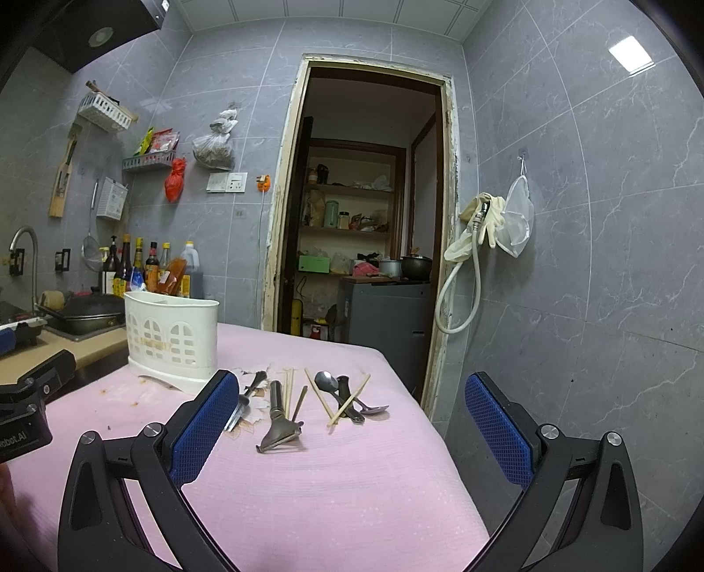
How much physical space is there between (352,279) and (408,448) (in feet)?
4.094

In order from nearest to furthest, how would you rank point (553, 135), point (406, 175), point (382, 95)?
point (553, 135) < point (382, 95) < point (406, 175)

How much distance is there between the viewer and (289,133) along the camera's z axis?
3.193 ft

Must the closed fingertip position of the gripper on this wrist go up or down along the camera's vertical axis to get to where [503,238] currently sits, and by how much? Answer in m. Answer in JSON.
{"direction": "up", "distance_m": 0.210}

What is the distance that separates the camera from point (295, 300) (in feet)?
6.692

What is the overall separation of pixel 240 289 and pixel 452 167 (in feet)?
3.399

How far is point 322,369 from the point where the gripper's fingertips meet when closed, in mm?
373

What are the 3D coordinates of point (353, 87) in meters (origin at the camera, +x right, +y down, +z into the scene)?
(0.034, -1.566, 1.615)

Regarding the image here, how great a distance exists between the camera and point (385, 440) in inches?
10.54

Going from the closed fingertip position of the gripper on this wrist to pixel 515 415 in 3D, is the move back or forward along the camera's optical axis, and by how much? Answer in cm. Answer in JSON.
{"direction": "back", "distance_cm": 5.7}

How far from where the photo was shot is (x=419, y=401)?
1.203 metres

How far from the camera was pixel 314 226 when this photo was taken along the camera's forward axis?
2.243 metres

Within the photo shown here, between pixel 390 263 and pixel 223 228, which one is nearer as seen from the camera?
pixel 223 228

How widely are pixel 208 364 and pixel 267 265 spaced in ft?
2.375

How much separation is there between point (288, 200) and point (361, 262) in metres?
1.207

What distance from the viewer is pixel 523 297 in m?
0.733

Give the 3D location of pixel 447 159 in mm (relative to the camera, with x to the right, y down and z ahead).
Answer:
(442, -607, 1055)

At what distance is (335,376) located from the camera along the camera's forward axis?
1.494ft

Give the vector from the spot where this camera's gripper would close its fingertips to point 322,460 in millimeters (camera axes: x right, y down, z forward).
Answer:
(-28, 128, 101)

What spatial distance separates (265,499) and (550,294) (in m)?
0.790

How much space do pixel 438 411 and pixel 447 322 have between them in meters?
0.420

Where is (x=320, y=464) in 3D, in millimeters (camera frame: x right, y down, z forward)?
(-28, 165, 223)

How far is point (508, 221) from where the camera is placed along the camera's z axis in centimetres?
70.4

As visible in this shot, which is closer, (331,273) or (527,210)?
(527,210)

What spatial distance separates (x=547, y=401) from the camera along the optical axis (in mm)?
552

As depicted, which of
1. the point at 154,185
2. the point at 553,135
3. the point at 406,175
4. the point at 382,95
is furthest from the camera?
the point at 406,175

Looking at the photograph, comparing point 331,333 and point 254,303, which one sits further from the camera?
point 331,333
